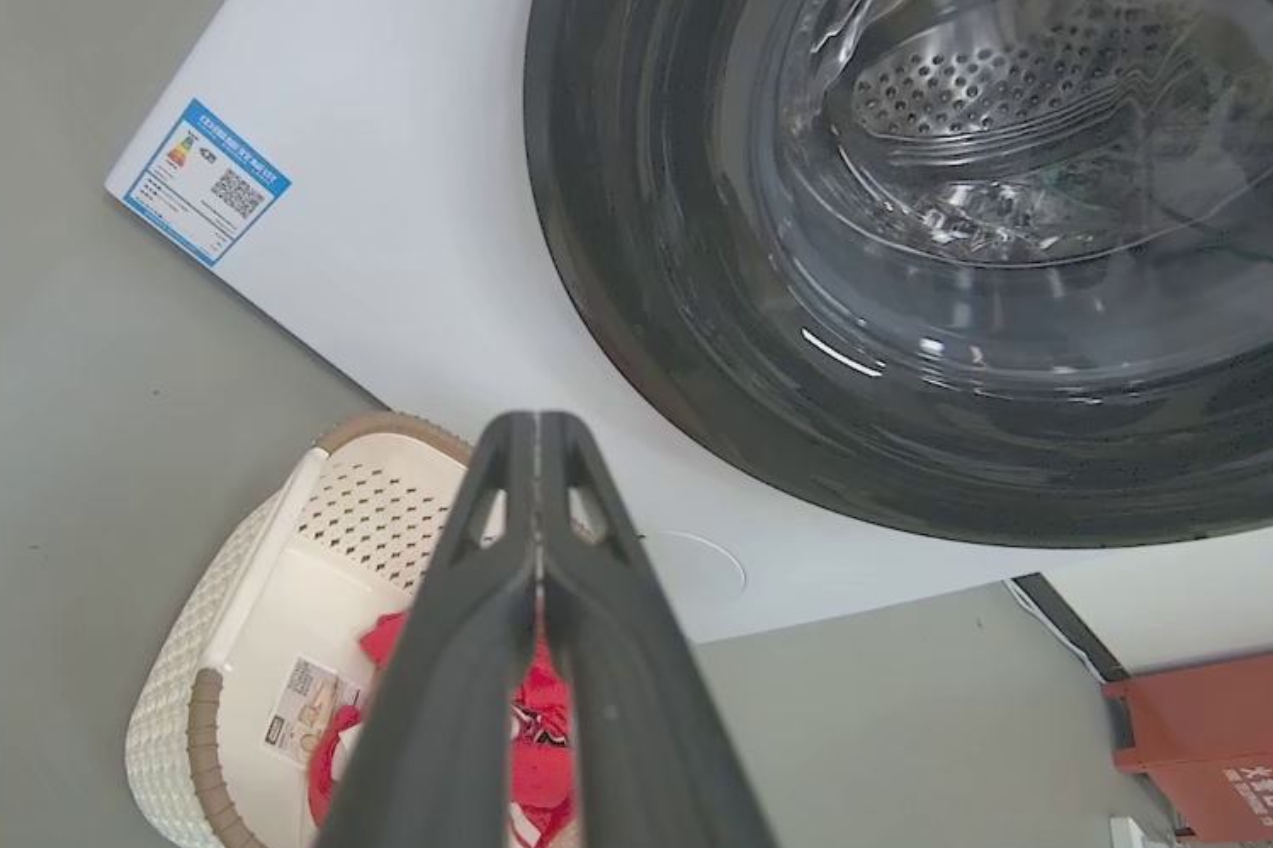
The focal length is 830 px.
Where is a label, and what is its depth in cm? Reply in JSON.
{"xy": [206, 191], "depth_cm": 49.9}
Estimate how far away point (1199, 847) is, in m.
1.385
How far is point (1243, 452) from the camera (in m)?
0.397
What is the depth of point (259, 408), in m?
0.553
